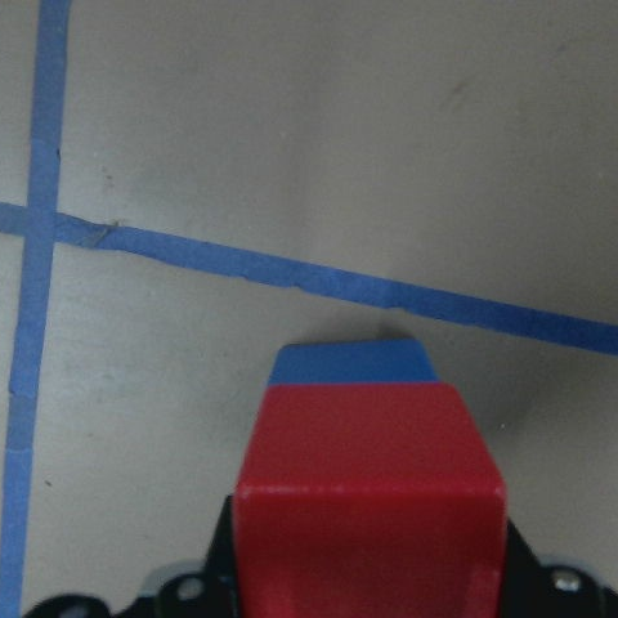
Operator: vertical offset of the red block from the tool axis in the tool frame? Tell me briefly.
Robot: Around 2.5cm up, I think.
